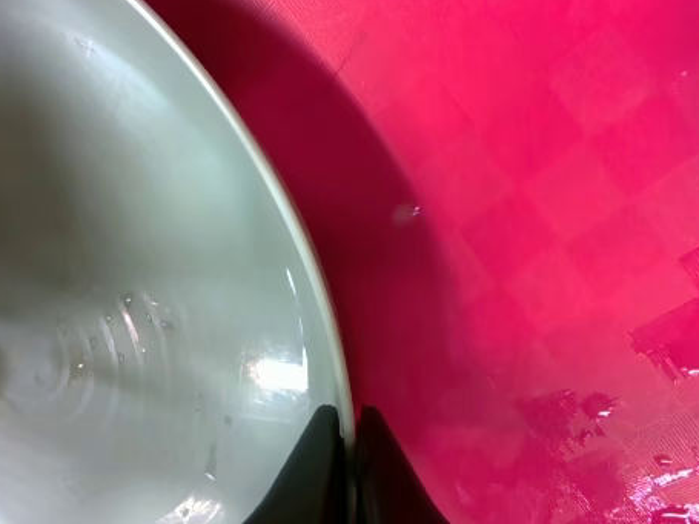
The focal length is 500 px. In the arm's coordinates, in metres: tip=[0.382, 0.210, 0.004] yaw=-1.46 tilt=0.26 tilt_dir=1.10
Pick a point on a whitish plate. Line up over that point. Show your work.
Whitish plate: pixel (122, 260)
Going straight down, the gripper lands at: (356, 401)
Offset right in the picture ≈ -0.049 m
Offset up in the picture ≈ 0.029 m
Picture right, in the arm's axes = (cos(yaw), sin(yaw)) = (cos(-1.46), sin(-1.46)) = (0.111, -0.994)
Picture up, in the arm's axes = (-sin(yaw), cos(yaw)) = (0.994, 0.111)
Move = offset right * picture right + offset up * picture up = -0.049 * (0.111, -0.994) + 0.029 * (0.994, 0.111) = (0.023, 0.052) m
New position = tip + move = (0.382, 0.210) + (0.023, 0.052) = (0.405, 0.262) m
Length of the move = sqrt(0.023^2 + 0.052^2) = 0.057 m
Lined up to begin with (within 0.02 m)? 0.057 >= 0.02, so no
